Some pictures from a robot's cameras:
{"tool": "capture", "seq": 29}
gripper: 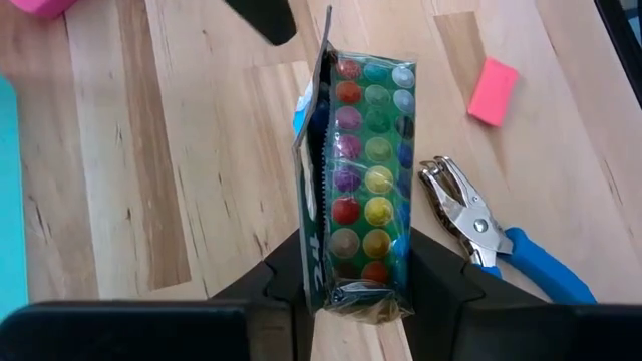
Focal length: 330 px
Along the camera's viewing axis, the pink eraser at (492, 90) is 20.9 centimeters out.
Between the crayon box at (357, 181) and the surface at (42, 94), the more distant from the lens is the surface at (42, 94).
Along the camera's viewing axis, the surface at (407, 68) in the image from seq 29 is 9.1 centimeters out.
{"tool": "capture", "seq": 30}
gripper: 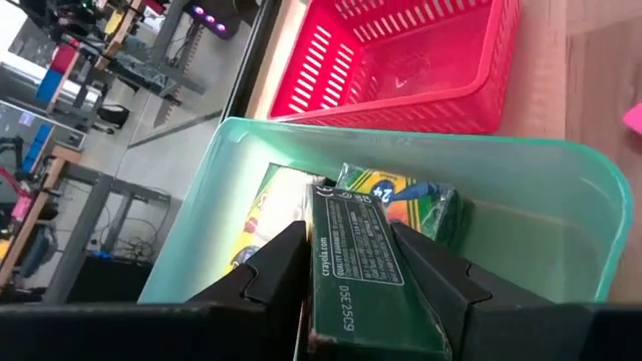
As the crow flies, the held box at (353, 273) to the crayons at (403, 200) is 9.0 centimeters.
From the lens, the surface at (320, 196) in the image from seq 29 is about 8.3 centimeters away.
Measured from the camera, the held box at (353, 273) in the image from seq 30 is 8.0 centimeters away.
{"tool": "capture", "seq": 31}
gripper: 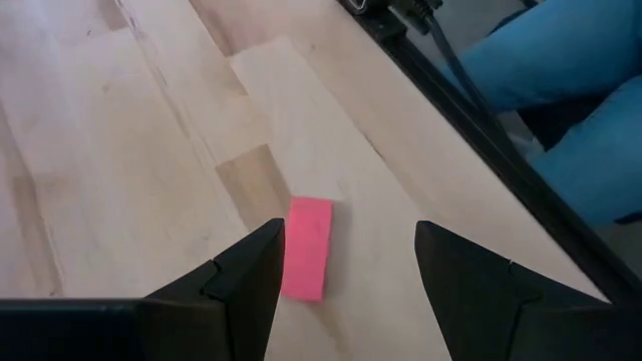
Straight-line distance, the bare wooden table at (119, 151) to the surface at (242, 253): 14.2 centimeters.
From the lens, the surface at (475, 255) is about 7.7 centimeters away.
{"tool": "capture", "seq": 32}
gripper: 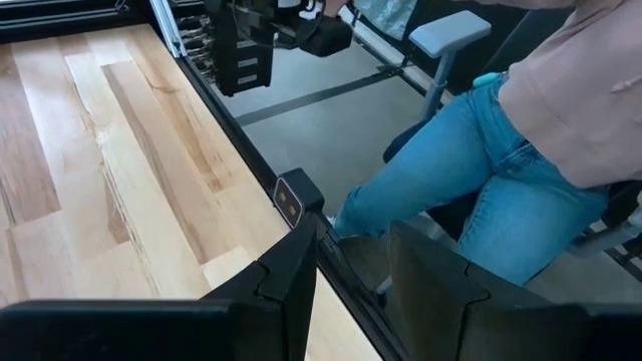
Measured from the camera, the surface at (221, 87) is 71.9 centimeters away.
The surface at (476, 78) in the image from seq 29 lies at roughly 21.5 centimeters from the camera.
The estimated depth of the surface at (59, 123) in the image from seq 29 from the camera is 17.3 centimeters.
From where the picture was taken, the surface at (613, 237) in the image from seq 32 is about 75.2 centimeters away.
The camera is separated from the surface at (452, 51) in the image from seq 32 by 88.3 centimeters.
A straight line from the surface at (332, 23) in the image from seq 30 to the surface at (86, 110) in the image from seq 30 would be 311.6 centimeters long.
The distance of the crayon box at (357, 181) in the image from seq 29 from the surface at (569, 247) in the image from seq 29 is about 18.8 centimeters.
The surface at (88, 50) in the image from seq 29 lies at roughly 18.3 centimeters from the camera.
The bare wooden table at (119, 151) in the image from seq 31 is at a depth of 17.9 centimeters.
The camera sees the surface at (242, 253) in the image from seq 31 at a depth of 7.9 centimeters.
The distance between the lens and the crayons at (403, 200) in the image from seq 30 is 16.2 centimeters.
